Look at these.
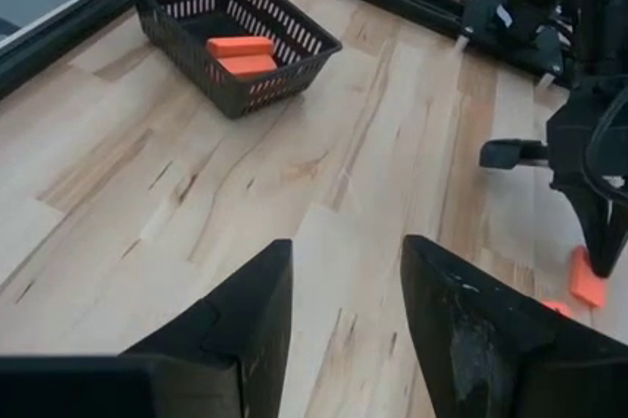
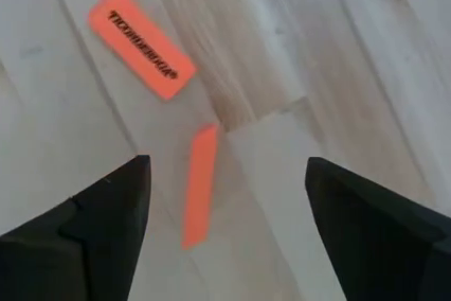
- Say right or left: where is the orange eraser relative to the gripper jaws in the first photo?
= right
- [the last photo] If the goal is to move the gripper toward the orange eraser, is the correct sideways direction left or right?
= left
